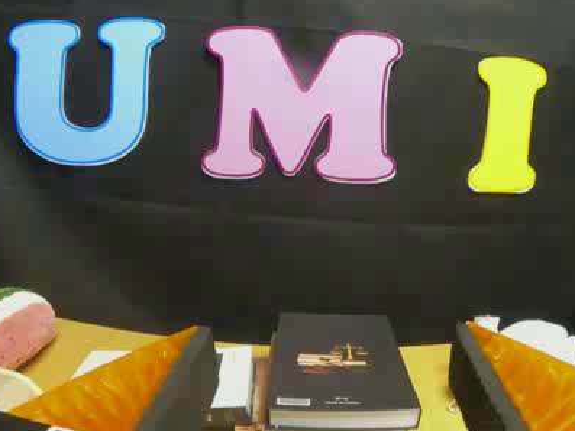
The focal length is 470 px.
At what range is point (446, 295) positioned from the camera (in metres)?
0.954

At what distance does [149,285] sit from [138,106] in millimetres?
412

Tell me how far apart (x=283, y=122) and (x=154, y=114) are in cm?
24.4

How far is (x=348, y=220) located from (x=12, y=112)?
0.733 metres

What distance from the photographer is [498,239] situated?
0.919 metres

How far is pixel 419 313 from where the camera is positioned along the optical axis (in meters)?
0.964

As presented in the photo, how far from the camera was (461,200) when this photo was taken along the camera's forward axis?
89.4 cm

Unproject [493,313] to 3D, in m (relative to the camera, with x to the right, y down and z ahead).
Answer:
(0.444, 0.265, 0.971)

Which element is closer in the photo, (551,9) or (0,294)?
(0,294)

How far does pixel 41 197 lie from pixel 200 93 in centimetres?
42.6

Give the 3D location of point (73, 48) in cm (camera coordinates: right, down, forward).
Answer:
(-43.0, -35.1, 80.9)

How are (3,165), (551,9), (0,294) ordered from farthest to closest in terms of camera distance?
(3,165)
(551,9)
(0,294)

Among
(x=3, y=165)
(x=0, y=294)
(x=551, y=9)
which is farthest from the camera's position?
(x=3, y=165)

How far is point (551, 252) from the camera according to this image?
3.058 feet

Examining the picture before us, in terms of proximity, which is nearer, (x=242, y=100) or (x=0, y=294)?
(x=0, y=294)

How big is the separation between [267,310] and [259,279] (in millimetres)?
79

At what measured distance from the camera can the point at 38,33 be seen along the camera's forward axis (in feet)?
2.626

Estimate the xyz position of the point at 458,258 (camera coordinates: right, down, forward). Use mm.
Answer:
(345, 109, 930)

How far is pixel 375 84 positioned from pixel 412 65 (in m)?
0.081

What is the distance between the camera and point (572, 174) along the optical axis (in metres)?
0.879

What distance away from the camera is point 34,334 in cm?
68.6

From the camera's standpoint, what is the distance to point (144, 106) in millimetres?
844
